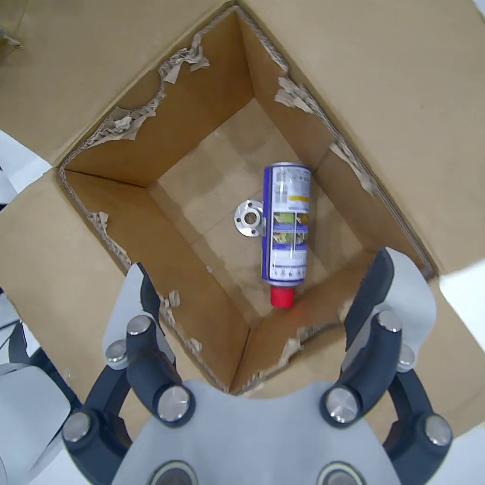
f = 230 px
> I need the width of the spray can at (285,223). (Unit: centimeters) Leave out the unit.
6.3
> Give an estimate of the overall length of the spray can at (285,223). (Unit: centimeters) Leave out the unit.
19.7
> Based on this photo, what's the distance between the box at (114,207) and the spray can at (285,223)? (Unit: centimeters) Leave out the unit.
20.4
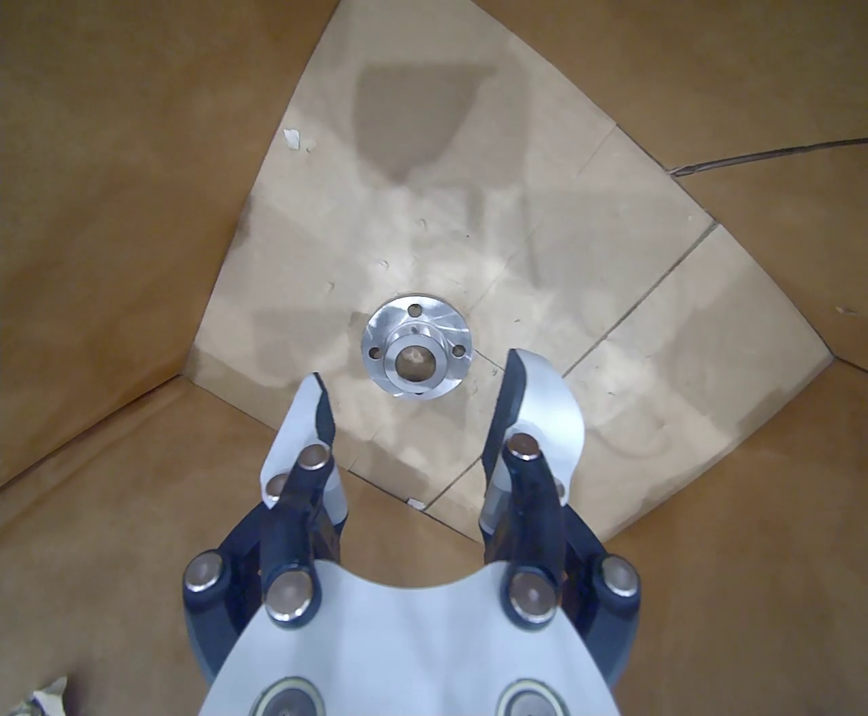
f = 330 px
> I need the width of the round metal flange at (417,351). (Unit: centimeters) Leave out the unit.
5.7
